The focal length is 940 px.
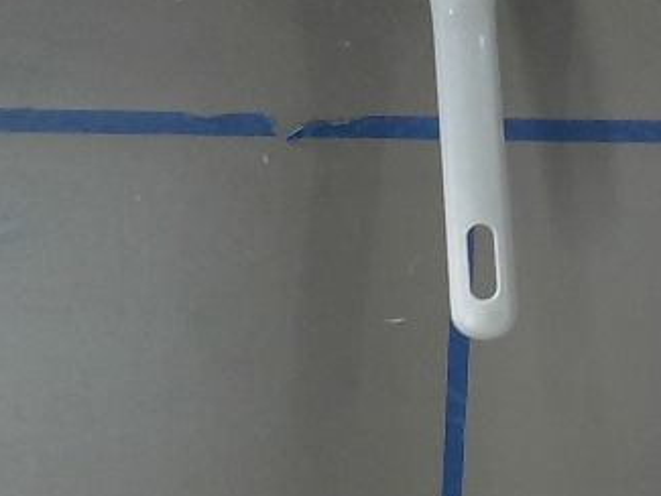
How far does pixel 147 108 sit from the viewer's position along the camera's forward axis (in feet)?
1.361

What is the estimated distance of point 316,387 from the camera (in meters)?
0.446

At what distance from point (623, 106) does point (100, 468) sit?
297 millimetres

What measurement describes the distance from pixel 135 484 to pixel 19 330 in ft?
0.303

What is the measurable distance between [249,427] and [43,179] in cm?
14.6

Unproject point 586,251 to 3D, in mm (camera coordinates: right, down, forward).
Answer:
(117, 1, 421)

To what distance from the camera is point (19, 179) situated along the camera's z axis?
426 mm

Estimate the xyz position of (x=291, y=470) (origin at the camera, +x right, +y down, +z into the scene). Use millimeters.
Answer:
(-19, 108, 459)

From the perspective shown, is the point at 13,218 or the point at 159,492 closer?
the point at 13,218

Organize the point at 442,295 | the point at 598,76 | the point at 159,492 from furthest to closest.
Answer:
1. the point at 159,492
2. the point at 442,295
3. the point at 598,76

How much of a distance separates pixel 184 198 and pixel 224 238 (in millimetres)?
25

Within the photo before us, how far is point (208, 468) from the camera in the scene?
46.0 cm

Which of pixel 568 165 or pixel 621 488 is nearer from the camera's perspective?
pixel 568 165

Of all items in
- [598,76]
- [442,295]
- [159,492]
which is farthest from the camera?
[159,492]

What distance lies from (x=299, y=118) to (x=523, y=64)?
0.099m

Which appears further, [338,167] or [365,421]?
[365,421]

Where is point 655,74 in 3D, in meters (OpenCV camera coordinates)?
(0.141, -0.076, 0.398)

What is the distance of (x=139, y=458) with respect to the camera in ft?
1.512

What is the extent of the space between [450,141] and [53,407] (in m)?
0.237

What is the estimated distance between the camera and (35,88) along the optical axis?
415 mm

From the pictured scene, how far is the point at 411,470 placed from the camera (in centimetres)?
45.5

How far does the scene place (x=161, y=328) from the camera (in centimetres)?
44.2

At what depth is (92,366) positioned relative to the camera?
0.449m
